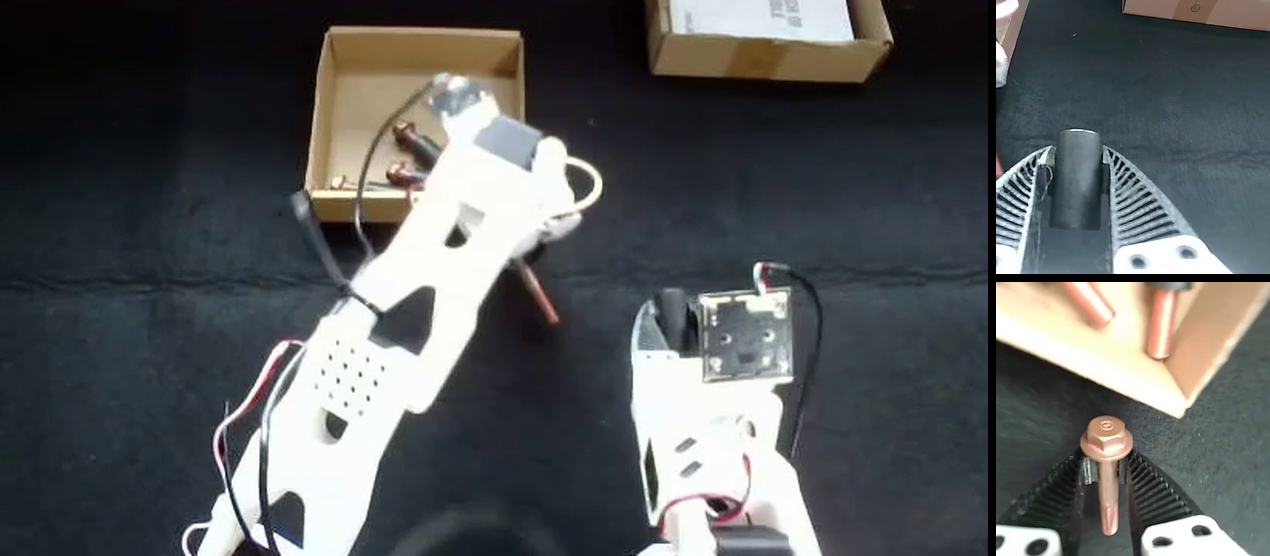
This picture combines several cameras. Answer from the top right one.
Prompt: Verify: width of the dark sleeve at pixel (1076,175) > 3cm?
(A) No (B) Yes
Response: A

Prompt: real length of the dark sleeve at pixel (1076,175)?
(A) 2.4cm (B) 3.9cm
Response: B

